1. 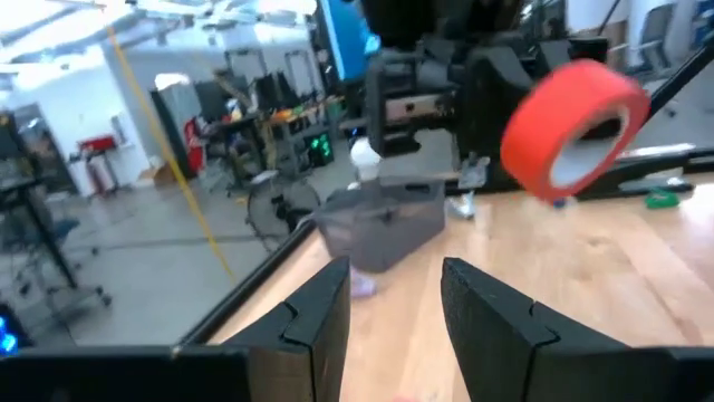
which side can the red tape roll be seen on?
right
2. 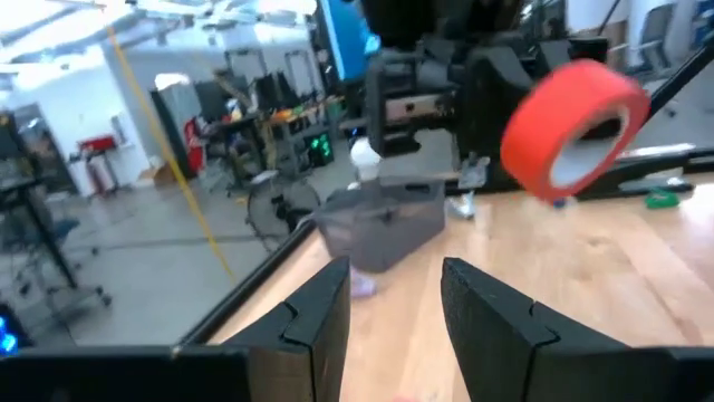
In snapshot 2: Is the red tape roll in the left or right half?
right
